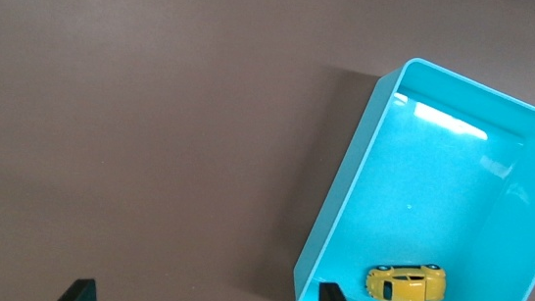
Find: distance between gripper tips and the yellow beetle car. Use m. Roughly is fine. Digits only. 0.43
The turquoise bin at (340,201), left or right of the fingertips, and how much, in m? Roughly is fine. Digits only. Positive means right. 0.13
Going 0.14 m along the direction the fingers point: short of the turquoise bin still? yes
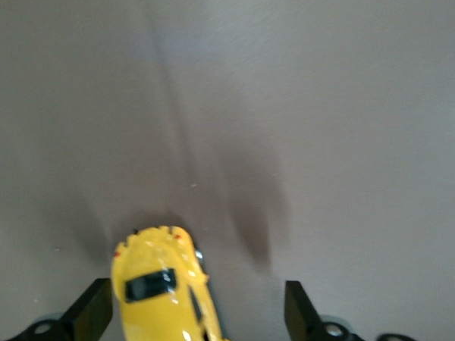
Find: distance between gripper tips and the car at (166,296). Use m. Roughly is fine. Digits only. 0.03
